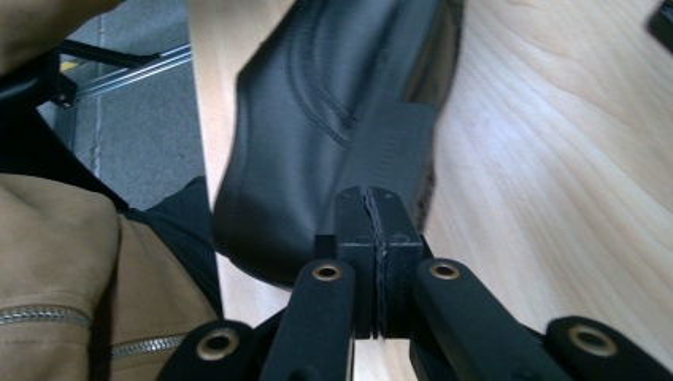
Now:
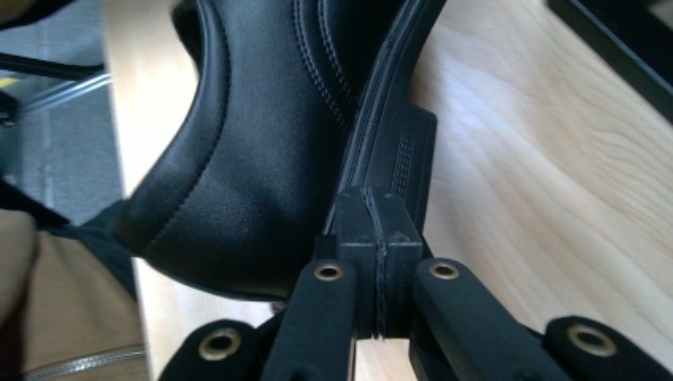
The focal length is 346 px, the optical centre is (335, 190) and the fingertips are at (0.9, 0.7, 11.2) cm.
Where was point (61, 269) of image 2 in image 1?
[141, 252]
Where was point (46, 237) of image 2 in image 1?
[124, 220]
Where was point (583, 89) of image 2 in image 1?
out of view
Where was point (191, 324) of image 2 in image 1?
[266, 312]
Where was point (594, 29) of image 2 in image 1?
out of view
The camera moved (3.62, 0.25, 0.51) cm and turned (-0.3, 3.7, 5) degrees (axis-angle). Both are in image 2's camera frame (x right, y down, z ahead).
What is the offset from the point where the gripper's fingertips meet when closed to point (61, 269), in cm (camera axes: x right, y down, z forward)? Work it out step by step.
Same point in image 1: (141, 252)
Lens distortion: small
With the camera's turn undone = (141, 252) rotated by (0.3, -3.7, -5) degrees = (117, 271)
Parallax in x = 117 - 61 = 56 px
Pixels from centre = 117 - 335 = -218 px
Depth = (focal length × move right - pixels from centre × move ahead) / parallax = (346 × 3.62 - (-218) × 0.51) / 56 = (1252.52 - (-111.18)) / 56 = 1363.7 / 56 = 24.4 cm
Right of the camera ≈ -19.6 cm
Down from the camera ≈ 5.6 cm
Offset = (right, down, depth) - fingertips = (-19.6, 5.6, 24.4) - (0.9, 0.7, 11.2) = (-20.5, 4.9, 13.2) cm
Between the fingers? no
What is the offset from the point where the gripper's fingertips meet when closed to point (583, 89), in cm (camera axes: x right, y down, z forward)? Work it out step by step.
Same point in image 1: out of view, so can't triangulate
Depth ≈ 20.2 cm
Right of the camera = (x - centre x) × depth / focal length = (583 - 335) × 20.2 / 346 = 14.5 cm
Down from the camera = (y - centre y) × depth / focal length = (89 - 190) × 20.2 / 346 = -5.9 cm
Offset = (right, down, depth) - fingertips = (14.5, -5.9, 20.2) - (0.9, 0.7, 11.2) = (13.6, -6.6, 9.0) cm
Between the fingers? no
